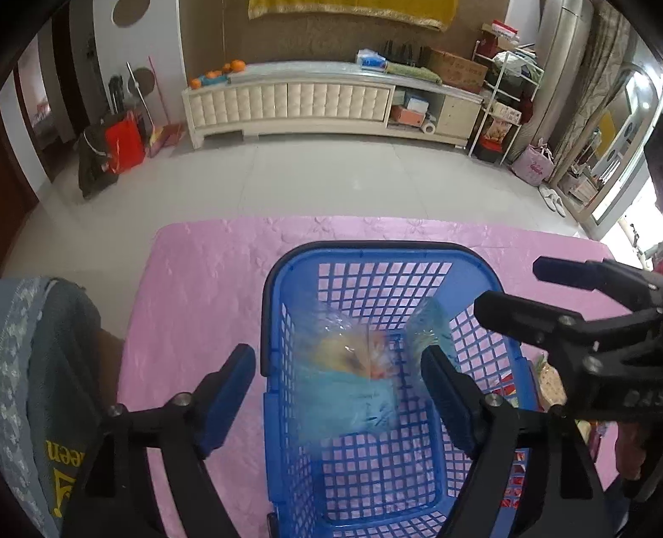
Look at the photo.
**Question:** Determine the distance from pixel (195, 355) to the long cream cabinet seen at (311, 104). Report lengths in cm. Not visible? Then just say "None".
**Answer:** 118.8 cm

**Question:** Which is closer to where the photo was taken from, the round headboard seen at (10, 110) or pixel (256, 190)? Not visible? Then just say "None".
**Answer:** None

